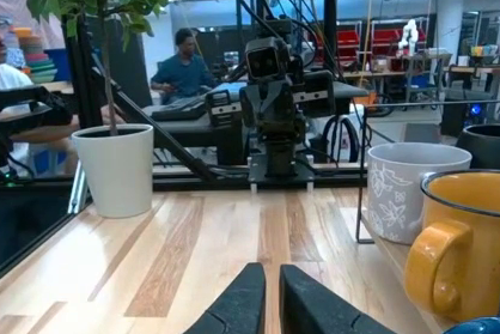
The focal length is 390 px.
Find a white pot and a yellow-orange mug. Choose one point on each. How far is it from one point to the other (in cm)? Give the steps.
White pot: at (115, 157), depth: about 63.8 cm
Yellow-orange mug: at (492, 198), depth: about 32.1 cm
Difference in the image plane: about 42.2 cm
Depth difference = 63.8 - 32.1 = 31.7 cm
Total distance = sqrt(difference in the image plane^2 + depth difference^2) = sqrt(42.2^2 + 31.7^2) = 52.8 cm
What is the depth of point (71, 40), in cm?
73.0
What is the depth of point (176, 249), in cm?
56.3
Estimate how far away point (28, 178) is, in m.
0.910
